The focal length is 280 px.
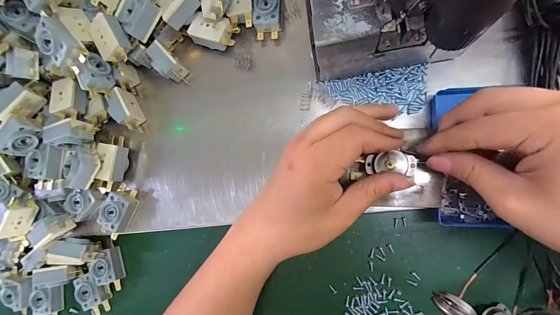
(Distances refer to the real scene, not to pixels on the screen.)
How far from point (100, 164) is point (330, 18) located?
25.6 cm

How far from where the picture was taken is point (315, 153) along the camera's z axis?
0.622 feet

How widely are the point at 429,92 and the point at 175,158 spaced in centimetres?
25.8

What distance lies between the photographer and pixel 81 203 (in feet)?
0.975

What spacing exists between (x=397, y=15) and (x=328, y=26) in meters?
0.046

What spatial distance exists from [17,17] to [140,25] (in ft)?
0.371

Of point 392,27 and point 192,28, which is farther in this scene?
point 192,28

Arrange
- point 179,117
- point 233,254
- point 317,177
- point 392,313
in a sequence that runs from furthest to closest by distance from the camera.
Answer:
point 179,117
point 392,313
point 233,254
point 317,177

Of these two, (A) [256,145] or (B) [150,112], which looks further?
(B) [150,112]

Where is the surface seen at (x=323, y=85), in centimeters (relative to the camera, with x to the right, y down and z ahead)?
(4.2, -7.0, 27.5)

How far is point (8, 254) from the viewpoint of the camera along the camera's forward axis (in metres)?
0.322

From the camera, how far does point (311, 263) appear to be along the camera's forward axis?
0.931 ft

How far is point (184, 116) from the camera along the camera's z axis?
310 mm

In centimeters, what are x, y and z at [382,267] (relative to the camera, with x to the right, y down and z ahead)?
(9.9, 10.6, 27.1)

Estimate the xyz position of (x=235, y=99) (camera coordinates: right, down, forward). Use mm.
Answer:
(-47, -61, 296)

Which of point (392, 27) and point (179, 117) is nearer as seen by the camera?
point (392, 27)

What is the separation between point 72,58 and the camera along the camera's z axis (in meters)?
0.264

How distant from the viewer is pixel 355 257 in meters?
0.276

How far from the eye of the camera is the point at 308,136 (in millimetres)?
197

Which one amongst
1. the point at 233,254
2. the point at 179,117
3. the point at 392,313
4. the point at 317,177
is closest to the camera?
the point at 317,177

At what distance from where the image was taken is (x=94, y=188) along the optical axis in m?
0.299

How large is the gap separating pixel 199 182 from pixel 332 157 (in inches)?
6.32

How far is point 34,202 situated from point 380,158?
0.353 metres
